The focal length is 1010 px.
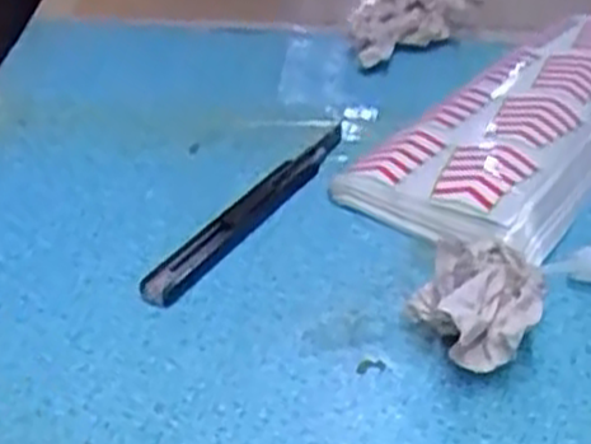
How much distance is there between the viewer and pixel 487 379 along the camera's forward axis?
38.0cm

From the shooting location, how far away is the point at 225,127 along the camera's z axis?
0.530m

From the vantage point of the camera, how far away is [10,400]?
1.235 ft

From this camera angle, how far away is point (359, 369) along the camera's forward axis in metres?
0.390

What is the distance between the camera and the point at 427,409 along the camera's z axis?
371mm

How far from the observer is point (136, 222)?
0.453 m

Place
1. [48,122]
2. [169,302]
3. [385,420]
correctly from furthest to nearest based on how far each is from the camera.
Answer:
1. [48,122]
2. [169,302]
3. [385,420]

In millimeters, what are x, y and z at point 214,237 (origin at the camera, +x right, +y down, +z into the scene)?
(-35, 7, 440)

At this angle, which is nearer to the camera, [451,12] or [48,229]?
[48,229]

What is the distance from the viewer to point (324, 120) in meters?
0.552

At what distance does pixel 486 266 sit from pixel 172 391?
0.126 meters

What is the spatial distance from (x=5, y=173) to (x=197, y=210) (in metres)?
0.097

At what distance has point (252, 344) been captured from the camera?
0.401m

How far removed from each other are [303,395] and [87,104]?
24.1 cm

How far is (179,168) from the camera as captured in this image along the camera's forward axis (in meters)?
0.492

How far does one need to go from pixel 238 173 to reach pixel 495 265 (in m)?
0.153

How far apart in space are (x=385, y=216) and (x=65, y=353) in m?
0.154

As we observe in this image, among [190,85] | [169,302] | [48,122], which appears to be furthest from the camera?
[190,85]

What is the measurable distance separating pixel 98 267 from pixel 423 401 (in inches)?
5.86

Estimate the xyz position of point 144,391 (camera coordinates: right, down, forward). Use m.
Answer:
(-0.055, 0.062, 0.378)

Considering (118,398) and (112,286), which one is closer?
(118,398)

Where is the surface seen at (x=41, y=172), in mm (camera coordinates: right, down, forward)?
(-120, -23, 490)

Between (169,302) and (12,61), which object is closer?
(169,302)
